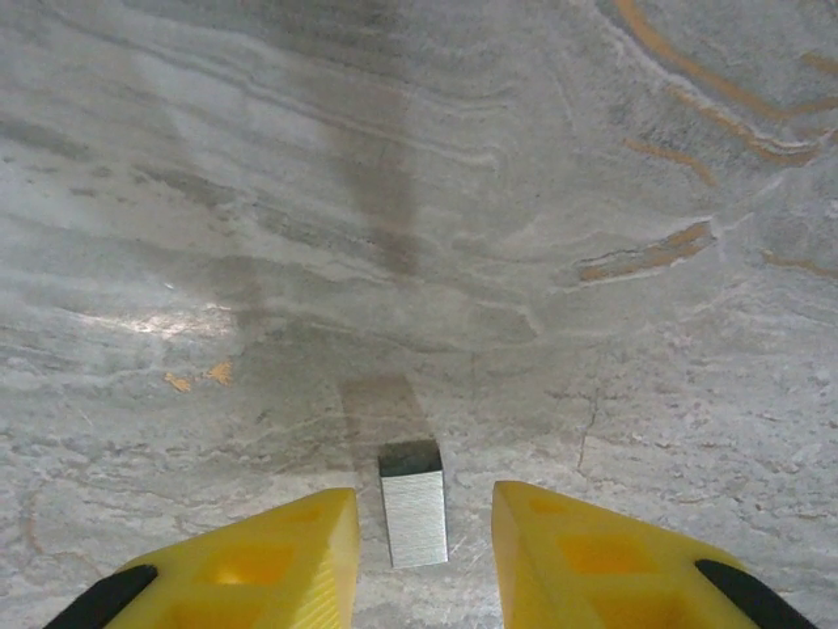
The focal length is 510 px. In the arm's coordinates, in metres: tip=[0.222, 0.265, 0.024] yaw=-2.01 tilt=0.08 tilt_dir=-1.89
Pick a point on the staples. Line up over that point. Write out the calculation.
Staples: at (415, 518)
Where the gripper would land: (421, 464)
Offset right in the picture ≈ -0.001 m
Offset up in the picture ≈ -0.014 m
Picture right, in the arm's axes = (cos(yaw), sin(yaw)) = (cos(-2.01), sin(-2.01)) = (-0.425, -0.905)
Picture up, in the arm's axes = (-sin(yaw), cos(yaw)) = (0.905, -0.425)
Move = offset right * picture right + offset up * picture up = -0.001 * (-0.425, -0.905) + (-0.014) * (0.905, -0.425) = (-0.012, 0.007) m
Goal = tip + move = (0.222, 0.265) + (-0.012, 0.007) = (0.210, 0.272) m
Length of the move = sqrt((-0.012)^2 + 0.007^2) = 0.014 m
Lined up before moving (within 0.02 m)? 0.014 < 0.02, so yes
